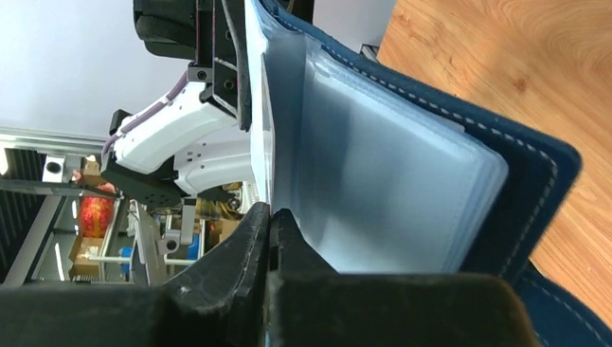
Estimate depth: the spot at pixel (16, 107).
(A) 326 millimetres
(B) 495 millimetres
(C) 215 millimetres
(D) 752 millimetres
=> (D) 752 millimetres
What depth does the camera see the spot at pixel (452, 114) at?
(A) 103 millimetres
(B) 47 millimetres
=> (A) 103 millimetres
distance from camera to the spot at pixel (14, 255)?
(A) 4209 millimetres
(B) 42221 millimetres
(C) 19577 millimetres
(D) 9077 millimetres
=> (A) 4209 millimetres
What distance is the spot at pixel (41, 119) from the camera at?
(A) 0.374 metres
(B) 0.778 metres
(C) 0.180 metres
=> (B) 0.778 metres
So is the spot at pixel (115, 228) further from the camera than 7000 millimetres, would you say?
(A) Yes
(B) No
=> (B) No
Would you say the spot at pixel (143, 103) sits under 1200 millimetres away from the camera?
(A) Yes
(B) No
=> (A) Yes
